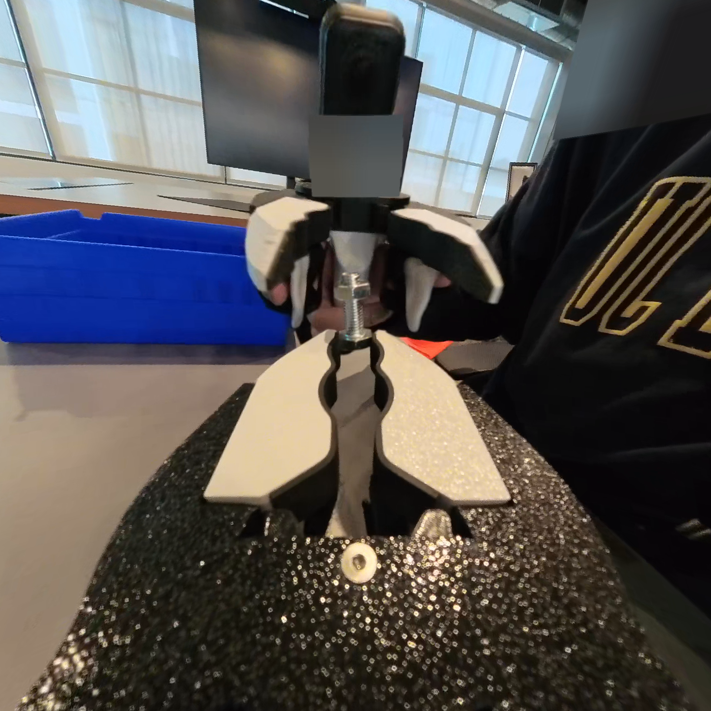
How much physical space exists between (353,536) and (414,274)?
5.93 inches

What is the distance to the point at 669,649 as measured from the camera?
5.55 inches

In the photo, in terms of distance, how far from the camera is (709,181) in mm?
159

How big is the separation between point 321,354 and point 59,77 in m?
4.397

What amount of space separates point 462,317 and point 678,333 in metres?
0.197

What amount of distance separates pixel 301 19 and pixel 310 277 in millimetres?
2971

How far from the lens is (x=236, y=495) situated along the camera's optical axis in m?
0.064

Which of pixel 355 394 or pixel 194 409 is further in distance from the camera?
pixel 355 394

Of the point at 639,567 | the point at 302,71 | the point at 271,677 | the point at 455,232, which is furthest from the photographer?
the point at 302,71

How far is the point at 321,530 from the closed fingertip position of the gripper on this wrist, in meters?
0.114

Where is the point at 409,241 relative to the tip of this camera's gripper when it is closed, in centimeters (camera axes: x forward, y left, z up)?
(0.7, -2.7, 4.9)

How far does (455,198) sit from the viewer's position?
4.469m

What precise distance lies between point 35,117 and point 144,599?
448.8 cm

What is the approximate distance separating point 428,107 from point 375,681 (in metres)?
4.986

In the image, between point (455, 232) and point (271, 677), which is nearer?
point (271, 677)

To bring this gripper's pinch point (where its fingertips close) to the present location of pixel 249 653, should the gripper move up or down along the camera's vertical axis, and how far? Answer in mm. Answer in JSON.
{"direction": "down", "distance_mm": 49}

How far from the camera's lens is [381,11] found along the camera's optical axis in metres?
0.151

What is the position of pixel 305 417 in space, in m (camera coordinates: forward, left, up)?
(0.083, 0.014, -0.017)

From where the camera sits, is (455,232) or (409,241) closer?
(455,232)

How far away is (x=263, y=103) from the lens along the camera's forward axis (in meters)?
2.172

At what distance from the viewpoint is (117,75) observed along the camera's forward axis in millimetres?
2751

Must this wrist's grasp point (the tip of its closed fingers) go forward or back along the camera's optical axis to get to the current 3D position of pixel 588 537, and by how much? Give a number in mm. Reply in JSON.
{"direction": "back", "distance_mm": 87}

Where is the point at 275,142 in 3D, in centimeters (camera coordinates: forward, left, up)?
(231.2, 61.9, 165.2)

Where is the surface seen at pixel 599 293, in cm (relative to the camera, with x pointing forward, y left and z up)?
(20.2, -16.5, 4.2)

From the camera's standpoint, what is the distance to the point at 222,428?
0.260 ft

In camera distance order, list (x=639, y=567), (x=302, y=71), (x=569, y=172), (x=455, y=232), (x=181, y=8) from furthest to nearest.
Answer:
(x=181, y=8), (x=302, y=71), (x=569, y=172), (x=639, y=567), (x=455, y=232)

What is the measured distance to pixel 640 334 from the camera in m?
0.171
